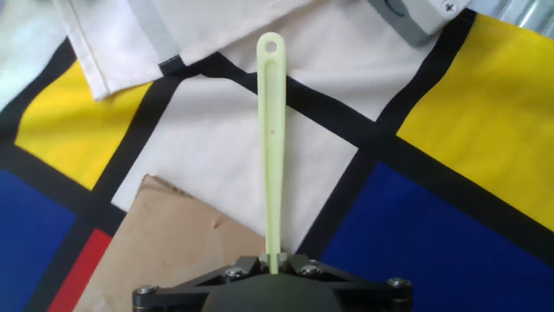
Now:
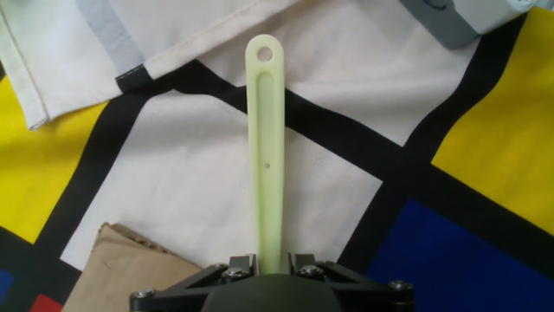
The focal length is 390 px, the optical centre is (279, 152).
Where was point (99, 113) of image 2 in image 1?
[146, 91]
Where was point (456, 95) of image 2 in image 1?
[414, 82]
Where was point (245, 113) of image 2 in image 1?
[255, 93]
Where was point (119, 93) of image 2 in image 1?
[161, 75]
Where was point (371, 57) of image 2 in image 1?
[352, 52]
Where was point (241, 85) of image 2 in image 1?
[251, 72]
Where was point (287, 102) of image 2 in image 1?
[288, 85]
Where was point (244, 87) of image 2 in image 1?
[254, 73]
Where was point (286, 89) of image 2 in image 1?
[287, 75]
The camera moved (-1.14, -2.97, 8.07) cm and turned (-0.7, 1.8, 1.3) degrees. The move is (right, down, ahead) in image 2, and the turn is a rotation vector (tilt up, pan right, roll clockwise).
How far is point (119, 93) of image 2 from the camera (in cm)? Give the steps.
Match in image 1: (161, 75)
Lens distortion: small
Corrected for the turn = (161, 75) rotated by (0.7, -1.8, -1.3) degrees = (145, 72)
Shift in x = 145 - 119 = 26 px
Pixels from centre = 145 - 279 = -134 px
Depth = (focal length × move right - pixels from centre × move ahead) / shift = (390 × (-1.14) - (-134) × 8.07) / 26 = (-444.6 - (-1081.38)) / 26 = 636.78 / 26 = 24.5 cm
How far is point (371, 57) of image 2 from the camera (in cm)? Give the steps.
Match in image 1: (352, 52)
Lens distortion: small
Corrected for the turn = (352, 52) rotated by (0.7, -1.8, -1.3) degrees = (337, 46)
Shift in x = 337 - 371 = -34 px
Pixels from centre = 337 - 279 = 58 px
Depth = (focal length × move right - pixels from centre × move ahead) / shift = (390 × (-1.14) - 58 × 8.07) / (-34) = (-444.6 - 468.06) / (-34) = -912.66 / (-34) = 26.8 cm
